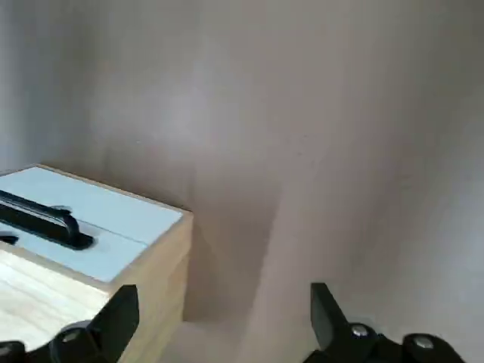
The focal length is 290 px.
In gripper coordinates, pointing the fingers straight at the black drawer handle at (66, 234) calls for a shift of 0.222 meters to the left and 0.039 meters down.
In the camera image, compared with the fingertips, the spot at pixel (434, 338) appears lower.
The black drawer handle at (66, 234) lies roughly 0.314 meters from the fingertips.
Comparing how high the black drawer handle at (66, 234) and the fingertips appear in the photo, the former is higher.
